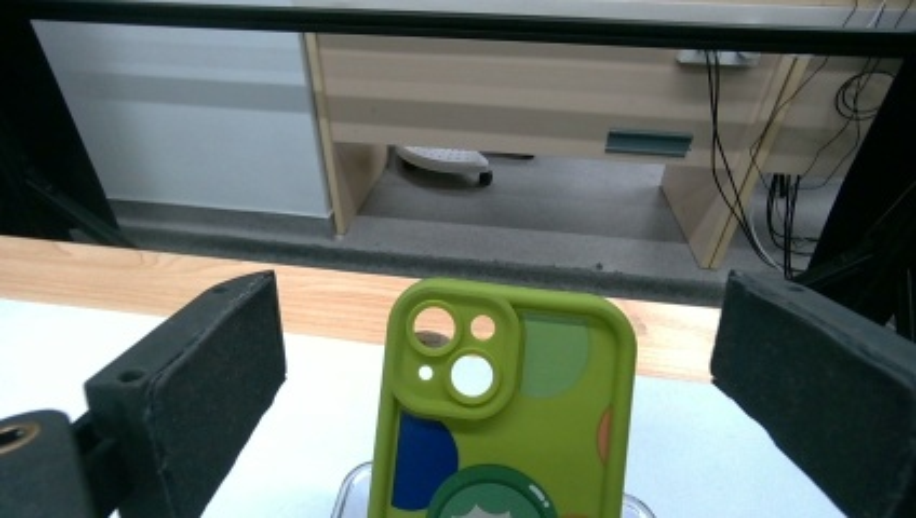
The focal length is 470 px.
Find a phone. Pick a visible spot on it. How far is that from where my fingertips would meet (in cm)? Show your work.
Where the fingertips would meet: at (493, 294), depth ≈ 11.2 cm
Phone: at (508, 415), depth ≈ 14.7 cm
Ahead = object depth − fingertip depth = 14.7 − 11.2 = 3.5 cm
Right of the fingertips ≈ 0.8 cm
Down from the fingertips ≈ 4.1 cm
Total distance = √(ahead² + right² + down²) = √(3.5² + 0.8² + 4.1²) = 5.4 cm
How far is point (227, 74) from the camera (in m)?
1.28
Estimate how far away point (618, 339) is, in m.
0.14
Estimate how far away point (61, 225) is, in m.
1.30
